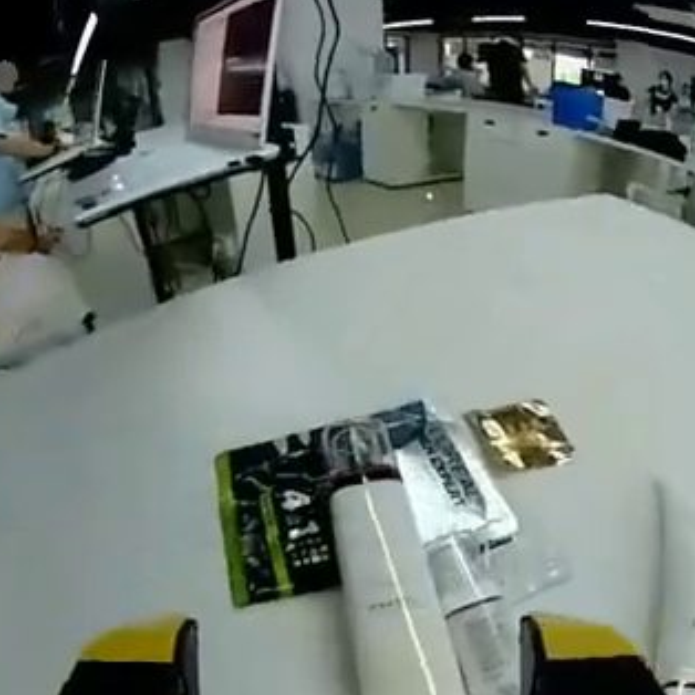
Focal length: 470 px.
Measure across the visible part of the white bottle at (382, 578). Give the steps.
Actual size ~ 3.8 cm
Opposite edges: (343, 586), (427, 569)
Size in pixels = sqrt((427 - 343)**2 + (586 - 569)**2) = 86 px
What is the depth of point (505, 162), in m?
2.353
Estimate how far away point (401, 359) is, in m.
0.383
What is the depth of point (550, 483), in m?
0.276
